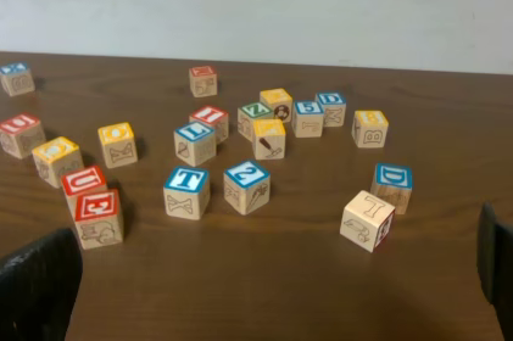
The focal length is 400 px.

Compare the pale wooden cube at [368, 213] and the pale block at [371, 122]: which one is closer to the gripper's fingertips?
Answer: the pale wooden cube
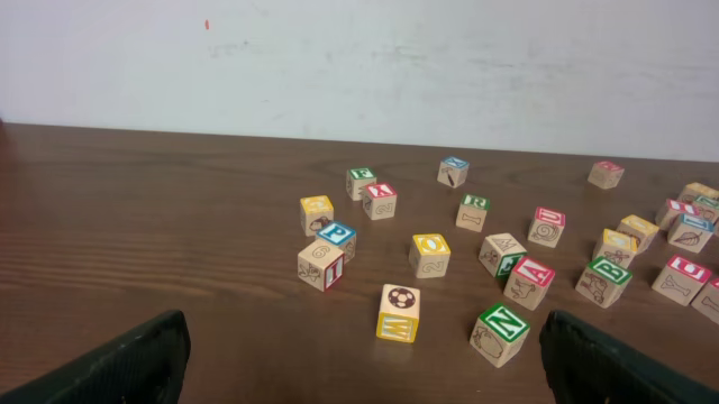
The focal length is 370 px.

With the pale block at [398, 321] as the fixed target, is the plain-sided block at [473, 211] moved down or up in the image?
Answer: down
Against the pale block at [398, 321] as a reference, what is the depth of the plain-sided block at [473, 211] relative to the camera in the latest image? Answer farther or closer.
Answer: farther
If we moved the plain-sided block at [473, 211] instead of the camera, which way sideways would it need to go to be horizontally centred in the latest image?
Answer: left
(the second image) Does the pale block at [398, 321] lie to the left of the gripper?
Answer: no
